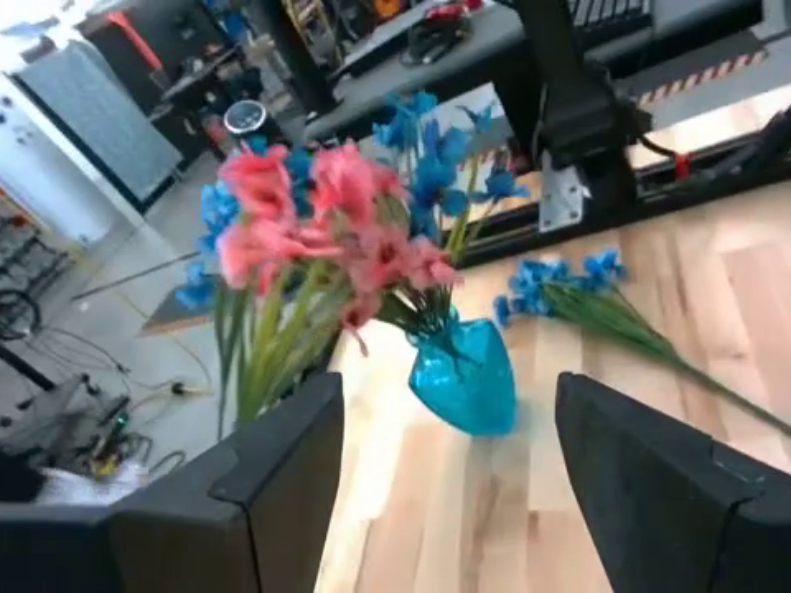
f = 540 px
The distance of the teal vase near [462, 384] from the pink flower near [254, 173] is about 254 mm.
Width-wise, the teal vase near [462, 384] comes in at 90 mm.
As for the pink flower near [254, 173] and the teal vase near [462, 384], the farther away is the teal vase.
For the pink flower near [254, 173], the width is 27 mm.
